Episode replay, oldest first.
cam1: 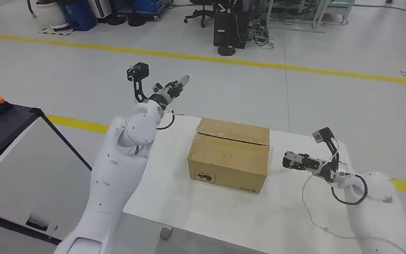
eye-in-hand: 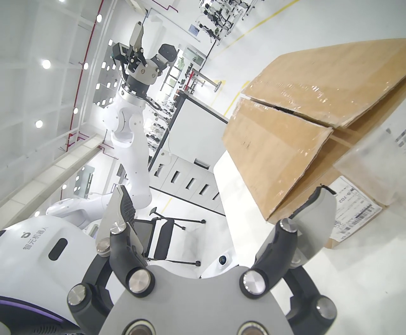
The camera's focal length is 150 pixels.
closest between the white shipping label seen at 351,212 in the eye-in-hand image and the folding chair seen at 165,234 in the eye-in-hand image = The white shipping label
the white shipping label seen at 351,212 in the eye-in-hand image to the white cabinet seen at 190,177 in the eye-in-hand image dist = 40.9 in
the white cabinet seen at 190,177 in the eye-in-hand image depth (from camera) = 46.9 in
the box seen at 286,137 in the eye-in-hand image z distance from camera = 8.3 in
